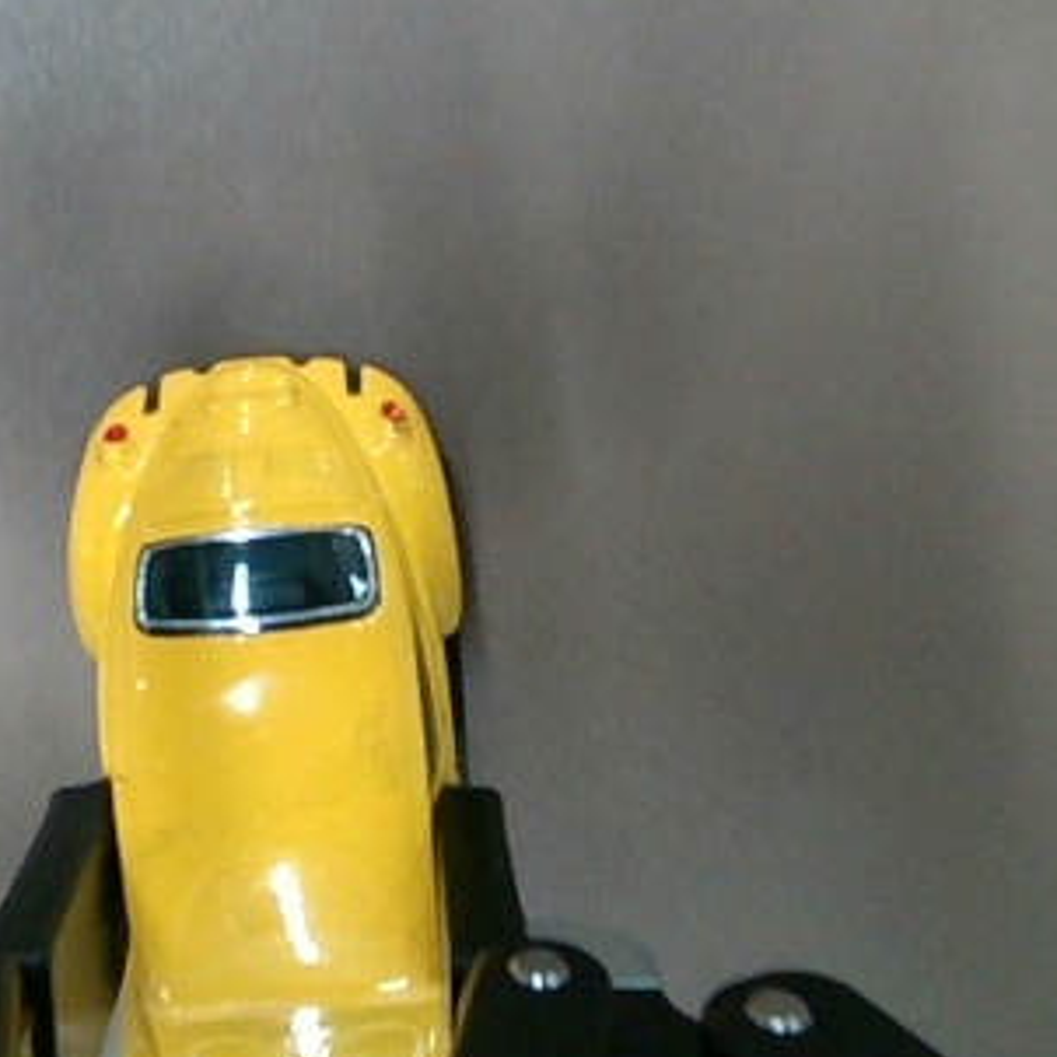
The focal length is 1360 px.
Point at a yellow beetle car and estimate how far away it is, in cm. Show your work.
Location: (264, 561)
Edge pixels: (107, 773), (457, 763)
Apparent span = √((457 - 107)² + (773 - 763)²) = 350 px
Real span ≈ 4.0 cm
Depth = focal length × real span / apparent span = 1360 × 4.0 / 350 = 15.5 cm
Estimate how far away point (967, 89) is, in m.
0.17
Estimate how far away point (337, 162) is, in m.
0.17
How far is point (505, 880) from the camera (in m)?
0.14
